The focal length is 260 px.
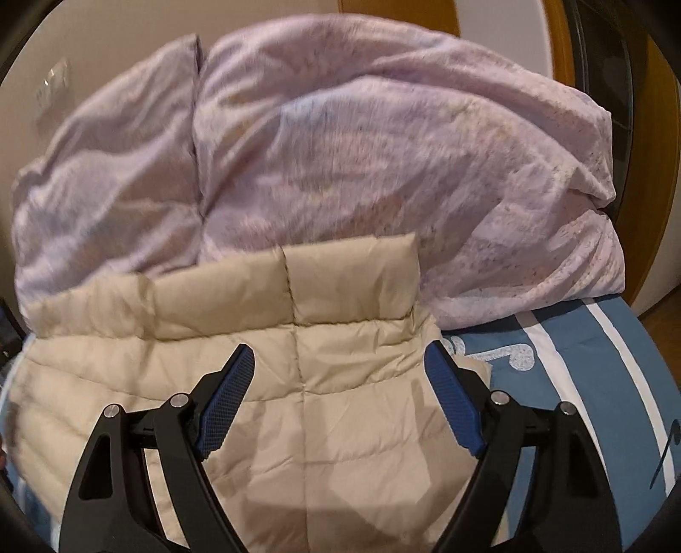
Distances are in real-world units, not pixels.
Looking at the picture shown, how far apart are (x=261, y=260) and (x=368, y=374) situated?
12.1cm

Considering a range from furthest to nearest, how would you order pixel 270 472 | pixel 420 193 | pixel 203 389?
pixel 420 193, pixel 270 472, pixel 203 389

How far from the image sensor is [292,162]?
0.206 m

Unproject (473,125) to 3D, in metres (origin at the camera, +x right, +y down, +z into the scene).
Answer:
(0.105, -0.119, 0.162)

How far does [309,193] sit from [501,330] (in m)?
0.221

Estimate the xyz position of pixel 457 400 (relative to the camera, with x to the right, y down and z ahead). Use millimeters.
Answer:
(39, 41, 75)

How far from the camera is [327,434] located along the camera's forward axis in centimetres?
16.1

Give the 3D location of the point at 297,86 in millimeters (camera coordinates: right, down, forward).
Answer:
(-39, -175, 191)

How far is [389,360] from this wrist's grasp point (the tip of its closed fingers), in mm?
85

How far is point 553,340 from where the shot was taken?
0.644ft

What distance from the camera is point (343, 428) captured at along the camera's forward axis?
0.164m

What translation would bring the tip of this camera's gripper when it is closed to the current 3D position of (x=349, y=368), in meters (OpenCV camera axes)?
(0.006, 0.034, 0.066)

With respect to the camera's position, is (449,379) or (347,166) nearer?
(449,379)

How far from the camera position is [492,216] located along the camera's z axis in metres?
0.187

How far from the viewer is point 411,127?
0.564 ft

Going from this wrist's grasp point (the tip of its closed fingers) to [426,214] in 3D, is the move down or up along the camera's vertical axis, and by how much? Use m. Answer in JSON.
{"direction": "up", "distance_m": 0.088}

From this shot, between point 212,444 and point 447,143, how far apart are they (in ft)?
0.743

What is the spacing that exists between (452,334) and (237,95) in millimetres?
308

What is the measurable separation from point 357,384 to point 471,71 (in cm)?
29.1

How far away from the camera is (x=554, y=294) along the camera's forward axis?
0.691 feet

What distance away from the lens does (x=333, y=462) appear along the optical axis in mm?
144

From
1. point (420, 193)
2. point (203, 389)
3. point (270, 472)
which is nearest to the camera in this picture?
point (203, 389)

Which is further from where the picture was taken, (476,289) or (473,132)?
(476,289)

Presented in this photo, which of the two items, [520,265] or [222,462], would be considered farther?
[520,265]

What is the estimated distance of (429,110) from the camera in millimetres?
165

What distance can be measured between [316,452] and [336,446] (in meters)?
0.015

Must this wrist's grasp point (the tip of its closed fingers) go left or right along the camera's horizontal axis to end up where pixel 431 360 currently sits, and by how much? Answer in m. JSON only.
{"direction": "right", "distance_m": 0.039}
